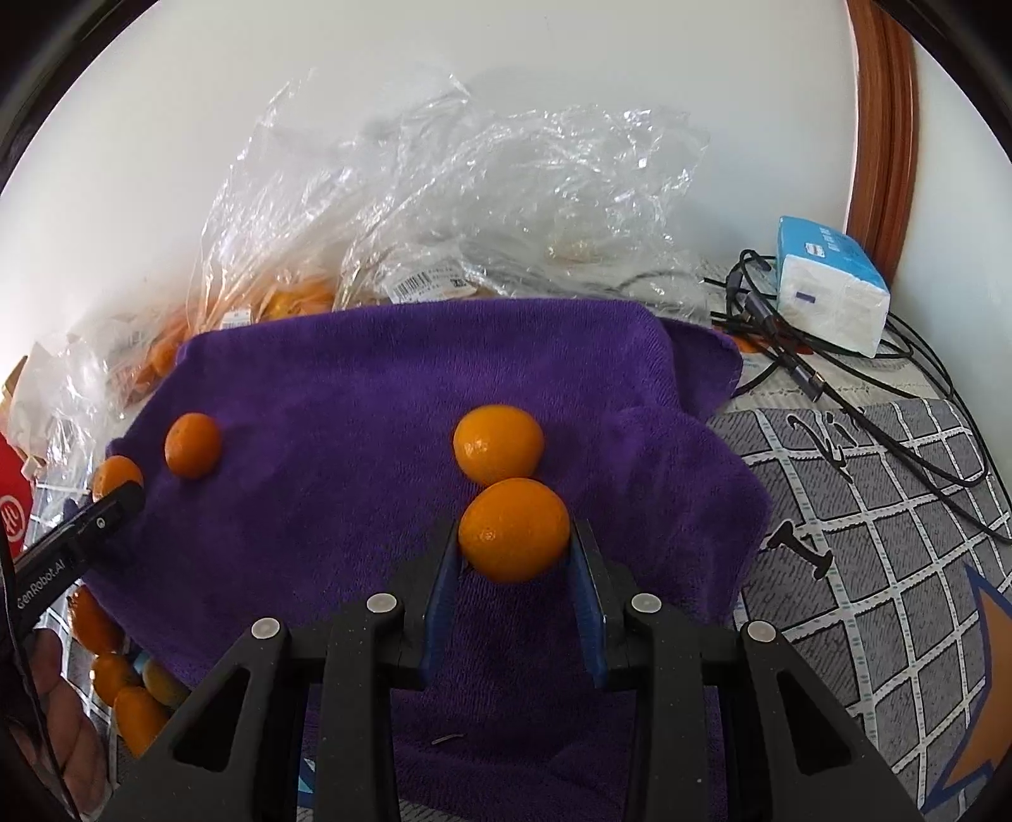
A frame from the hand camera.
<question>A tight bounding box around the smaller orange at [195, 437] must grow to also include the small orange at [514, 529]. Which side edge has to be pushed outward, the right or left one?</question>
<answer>right</answer>
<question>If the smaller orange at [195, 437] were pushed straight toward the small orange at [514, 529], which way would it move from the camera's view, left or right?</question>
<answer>right</answer>
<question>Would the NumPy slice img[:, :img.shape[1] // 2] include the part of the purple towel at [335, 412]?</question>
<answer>yes</answer>
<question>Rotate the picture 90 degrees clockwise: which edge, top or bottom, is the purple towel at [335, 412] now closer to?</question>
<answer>top</answer>
